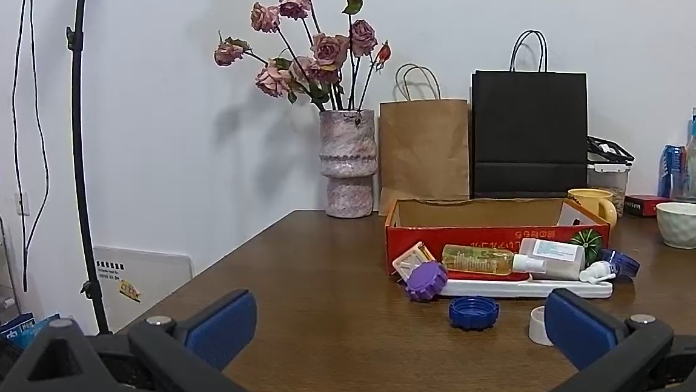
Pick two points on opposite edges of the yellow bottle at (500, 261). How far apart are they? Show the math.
Physical size ≈ 12.6 cm
Opposite edges: (442, 256), (545, 266)
Size in the image = √((545 − 442)² + (266 − 256)²) = 103 px
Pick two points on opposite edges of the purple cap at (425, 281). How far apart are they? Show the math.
Physical size ≈ 5.5 cm
Opposite edges: (413, 300), (439, 263)
Size in the image = √((439 − 413)² + (300 − 263)²) = 45 px
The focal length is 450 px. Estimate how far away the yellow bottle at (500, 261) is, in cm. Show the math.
Depth = focal length × physical size ÷ size in the image = 450 × 12.6 ÷ 103 = 55.0 cm
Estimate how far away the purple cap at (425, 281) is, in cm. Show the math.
Depth = focal length × physical size ÷ size in the image = 450 × 5.5 ÷ 45 = 55.0 cm
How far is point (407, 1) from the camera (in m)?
1.039
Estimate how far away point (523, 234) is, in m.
0.614
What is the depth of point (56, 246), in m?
1.239
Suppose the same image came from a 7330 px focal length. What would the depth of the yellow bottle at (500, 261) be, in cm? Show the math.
Depth = focal length × physical size ÷ size in the image = 7330 × 12.6 ÷ 103 = 896.7 cm
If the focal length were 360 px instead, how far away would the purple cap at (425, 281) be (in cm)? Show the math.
Depth = focal length × physical size ÷ size in the image = 360 × 5.5 ÷ 45 = 44.0 cm
